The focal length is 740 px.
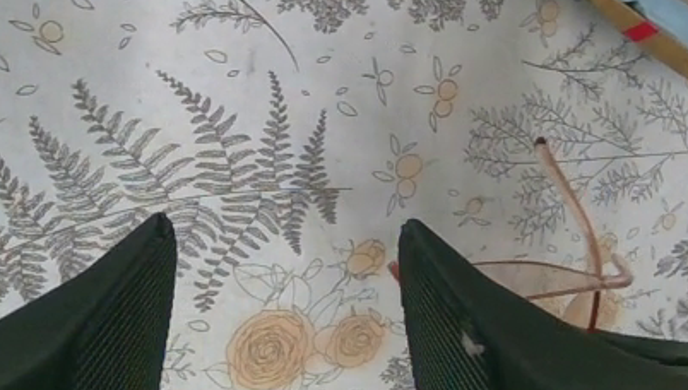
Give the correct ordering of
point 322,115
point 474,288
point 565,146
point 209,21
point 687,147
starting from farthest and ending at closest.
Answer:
point 687,147 > point 565,146 > point 322,115 > point 209,21 > point 474,288

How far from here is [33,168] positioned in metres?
0.249

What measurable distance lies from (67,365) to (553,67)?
0.299m

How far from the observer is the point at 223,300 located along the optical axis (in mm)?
300

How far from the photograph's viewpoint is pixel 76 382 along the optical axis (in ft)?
0.266

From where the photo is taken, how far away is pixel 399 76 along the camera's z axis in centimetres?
30.4

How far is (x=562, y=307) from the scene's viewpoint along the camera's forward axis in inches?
15.41

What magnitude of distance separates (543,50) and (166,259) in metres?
0.245

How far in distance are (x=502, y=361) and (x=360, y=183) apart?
232 mm

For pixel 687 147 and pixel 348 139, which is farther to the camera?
pixel 687 147

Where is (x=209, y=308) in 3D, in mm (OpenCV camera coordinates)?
(-55, 45, 298)

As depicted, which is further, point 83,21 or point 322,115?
point 322,115

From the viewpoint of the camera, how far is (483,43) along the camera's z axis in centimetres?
31.8

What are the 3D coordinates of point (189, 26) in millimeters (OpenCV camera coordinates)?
(-56, -61, 258)

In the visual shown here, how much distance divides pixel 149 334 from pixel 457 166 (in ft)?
0.754

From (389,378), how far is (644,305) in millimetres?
161

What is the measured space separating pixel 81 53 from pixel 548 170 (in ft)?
0.727

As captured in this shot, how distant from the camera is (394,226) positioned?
327 mm

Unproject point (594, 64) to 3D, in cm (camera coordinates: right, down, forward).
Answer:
(11.8, -6.2, 35.0)

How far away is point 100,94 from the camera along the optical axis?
0.252 meters

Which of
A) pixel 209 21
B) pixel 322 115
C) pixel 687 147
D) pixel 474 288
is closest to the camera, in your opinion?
pixel 474 288

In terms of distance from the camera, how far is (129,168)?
265 millimetres

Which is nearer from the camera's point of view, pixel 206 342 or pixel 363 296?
pixel 206 342
